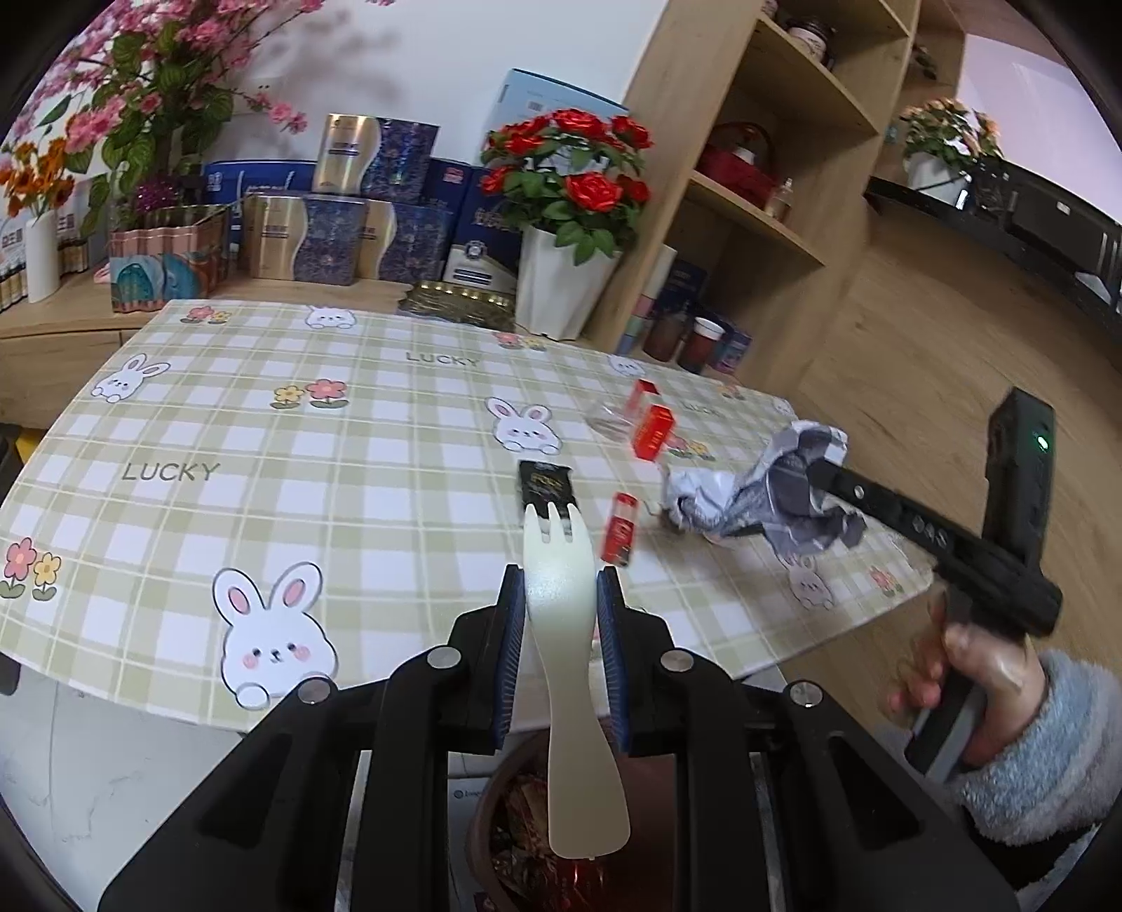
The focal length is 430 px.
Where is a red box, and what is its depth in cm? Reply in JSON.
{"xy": [652, 428], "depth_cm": 45.4}
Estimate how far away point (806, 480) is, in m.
0.238
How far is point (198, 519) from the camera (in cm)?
22.0
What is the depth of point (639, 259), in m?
0.672
